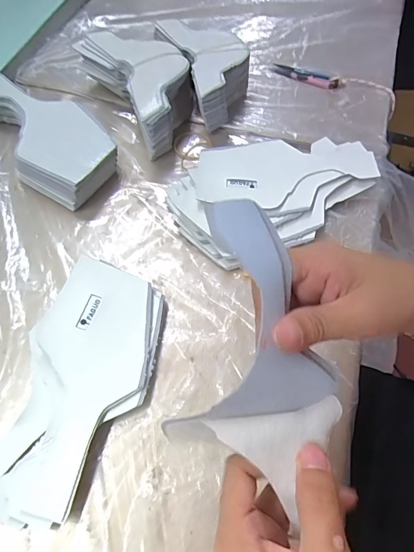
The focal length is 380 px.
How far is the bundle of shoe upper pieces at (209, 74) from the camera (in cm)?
52.7
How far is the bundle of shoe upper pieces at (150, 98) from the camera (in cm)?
50.1
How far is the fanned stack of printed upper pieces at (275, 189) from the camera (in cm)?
43.9
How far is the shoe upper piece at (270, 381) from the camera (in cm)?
21.0
